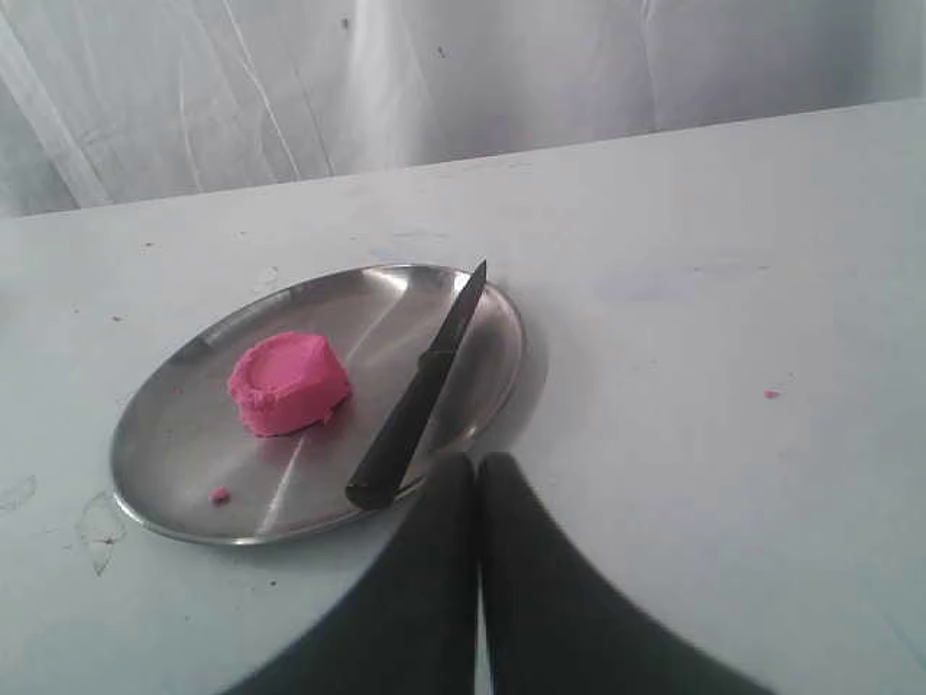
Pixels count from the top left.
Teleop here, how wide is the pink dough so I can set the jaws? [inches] 2.6 inches
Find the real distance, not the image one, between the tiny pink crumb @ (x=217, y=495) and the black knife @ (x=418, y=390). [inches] 4.9 inches
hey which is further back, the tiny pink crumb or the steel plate the steel plate
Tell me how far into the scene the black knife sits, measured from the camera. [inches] 15.4 inches
